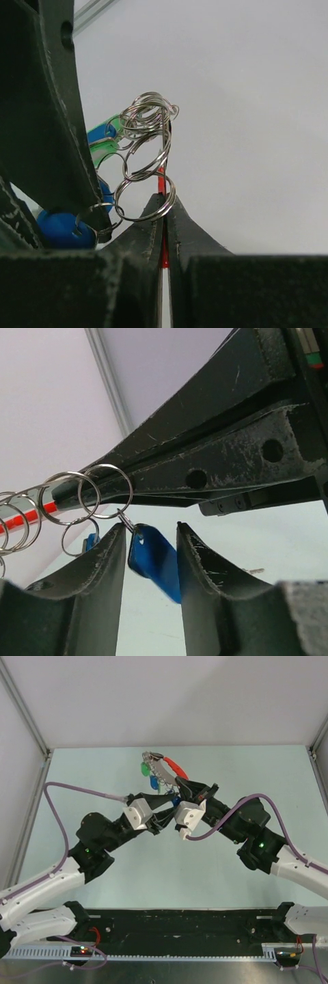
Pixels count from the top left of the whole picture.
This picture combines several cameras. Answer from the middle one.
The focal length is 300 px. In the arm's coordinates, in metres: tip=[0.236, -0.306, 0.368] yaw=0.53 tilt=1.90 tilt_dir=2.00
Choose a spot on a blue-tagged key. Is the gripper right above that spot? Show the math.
Blue-tagged key: at (156, 559)
Spot straight below the gripper: (151, 529)
Offset right in the picture ≈ 0.001 m
Offset up in the picture ≈ -0.014 m
Picture right, in the arm's axes = (cos(yaw), sin(yaw)) = (cos(0.53), sin(0.53)) = (0.863, 0.506)
Picture up, in the arm's axes = (-sin(yaw), cos(yaw)) = (-0.506, 0.863)
Move = offset right × picture right + offset up × picture up = 0.001 × (0.863, 0.506) + (-0.014) × (-0.506, 0.863) = (0.008, -0.012) m
Target = tip + move = (0.236, -0.306) + (0.008, -0.012) = (0.244, -0.318) m
Length of the move = √(0.008² + (-0.012)²) = 0.014 m
Lined up (within 0.02 m)? 0.014 < 0.02, so yes
